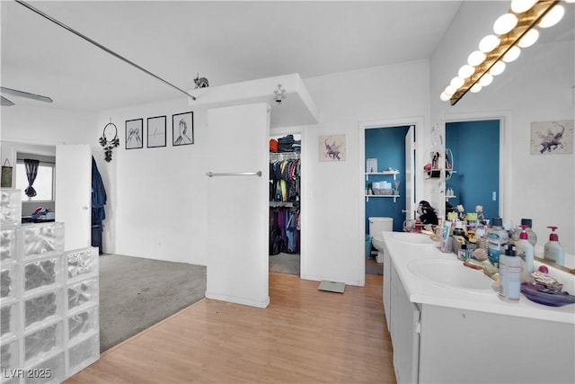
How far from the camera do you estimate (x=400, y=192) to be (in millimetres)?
4039

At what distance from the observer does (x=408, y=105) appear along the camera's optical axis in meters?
2.67

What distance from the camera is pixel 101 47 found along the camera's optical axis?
1.63 meters

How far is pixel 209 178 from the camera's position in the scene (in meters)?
2.51

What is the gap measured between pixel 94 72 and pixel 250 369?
3.64 m

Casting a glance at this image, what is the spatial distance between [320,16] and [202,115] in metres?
2.27

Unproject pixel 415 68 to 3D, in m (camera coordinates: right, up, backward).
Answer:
(1.43, 1.38, -2.63)

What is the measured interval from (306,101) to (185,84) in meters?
1.93

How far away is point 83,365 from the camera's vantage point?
150cm

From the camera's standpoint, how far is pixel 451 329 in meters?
0.85

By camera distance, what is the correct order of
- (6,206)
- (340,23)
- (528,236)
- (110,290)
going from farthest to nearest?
(110,290)
(340,23)
(6,206)
(528,236)

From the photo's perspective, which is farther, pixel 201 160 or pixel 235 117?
pixel 201 160

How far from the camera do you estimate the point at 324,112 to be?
296 centimetres

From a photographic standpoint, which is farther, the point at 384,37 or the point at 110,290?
the point at 110,290

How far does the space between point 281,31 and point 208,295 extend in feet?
8.86

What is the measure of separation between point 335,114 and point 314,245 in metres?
1.66

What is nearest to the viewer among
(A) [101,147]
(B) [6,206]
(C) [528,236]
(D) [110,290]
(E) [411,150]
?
(C) [528,236]

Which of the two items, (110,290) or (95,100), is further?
(95,100)

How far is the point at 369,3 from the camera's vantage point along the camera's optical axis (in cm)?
182

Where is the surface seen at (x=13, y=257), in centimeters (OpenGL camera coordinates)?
(-142, -34, -122)

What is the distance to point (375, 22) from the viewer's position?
2.04 m

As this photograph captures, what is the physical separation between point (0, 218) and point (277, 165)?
10.2ft

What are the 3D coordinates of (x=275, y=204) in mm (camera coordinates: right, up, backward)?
(-219, -227, -4262)
